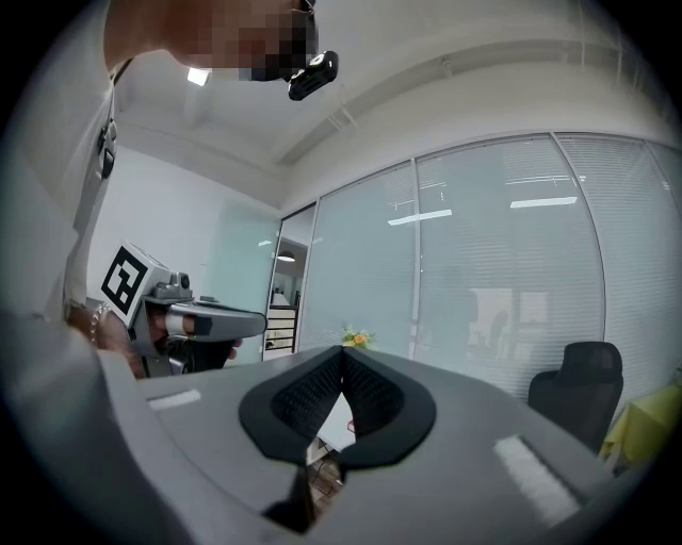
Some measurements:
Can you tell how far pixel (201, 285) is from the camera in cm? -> ~162 cm
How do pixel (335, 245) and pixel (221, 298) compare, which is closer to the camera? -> pixel (335, 245)
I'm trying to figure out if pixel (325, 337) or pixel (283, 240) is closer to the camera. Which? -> pixel (325, 337)
